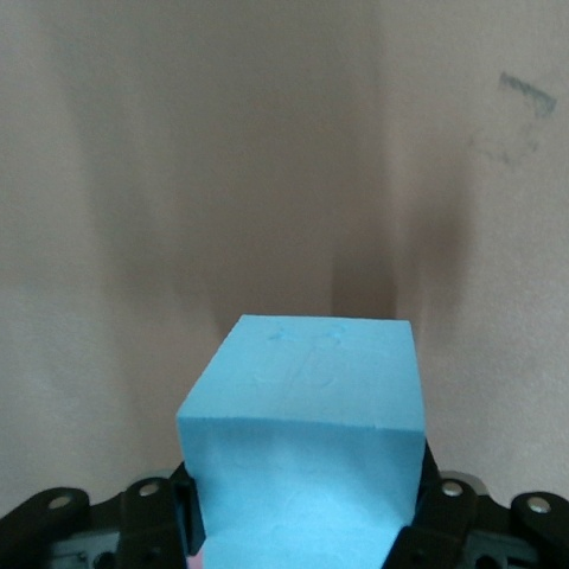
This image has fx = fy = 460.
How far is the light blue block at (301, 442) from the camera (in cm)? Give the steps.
True size ≈ 5.9 cm
Opposite edges: (181, 442), (423, 442)
Apparent size = 423 - 181 = 242 px
Depth = focal length × true size / apparent size = 460 × 5.9 / 242 = 11.2 cm
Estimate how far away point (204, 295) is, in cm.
19.3
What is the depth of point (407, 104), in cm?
15.4
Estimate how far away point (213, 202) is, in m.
0.178
